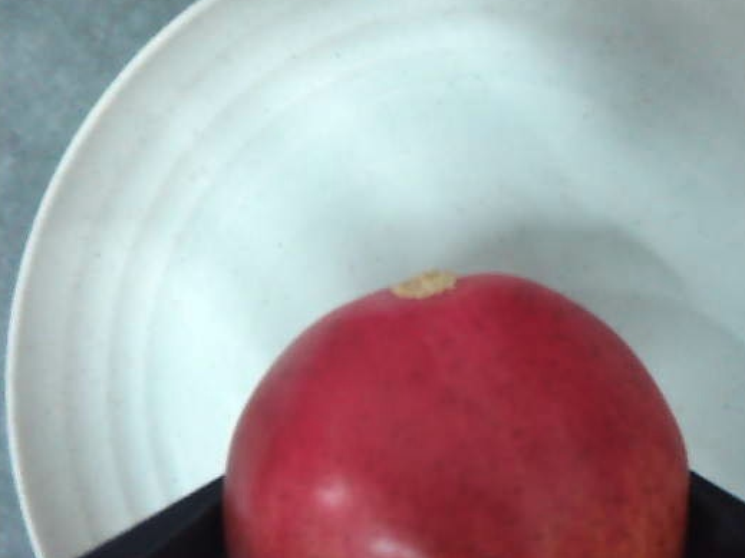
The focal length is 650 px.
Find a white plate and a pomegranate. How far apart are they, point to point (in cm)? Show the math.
White plate: pixel (273, 177), depth ≈ 15.9 cm
Pomegranate: pixel (460, 478), depth ≈ 8.1 cm
Offset across the image ≈ 7.2 cm
Depth offset = 15.9 - 8.1 = 7.8 cm
Total distance = sqrt(offset across the image^2 + depth offset^2) = sqrt(7.2^2 + 7.8^2) = 10.6 cm
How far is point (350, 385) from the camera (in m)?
0.089
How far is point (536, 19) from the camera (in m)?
0.147
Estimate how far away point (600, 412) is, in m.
0.090
